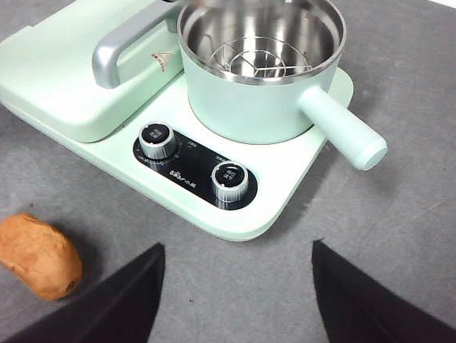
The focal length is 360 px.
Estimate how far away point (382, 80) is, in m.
0.499
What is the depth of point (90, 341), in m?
0.073
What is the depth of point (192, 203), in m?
0.321
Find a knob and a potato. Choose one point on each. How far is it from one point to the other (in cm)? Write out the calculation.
Knob: at (230, 177), depth ≈ 31.7 cm
Potato: at (30, 248), depth ≈ 30.6 cm
Gap in the image plane ≈ 18.1 cm
Depth gap = 31.7 - 30.6 = 1.1 cm
Straight-line distance = √(gap in the image plane² + depth gap²) = √(18.1² + 1.1²) = 18.1 cm
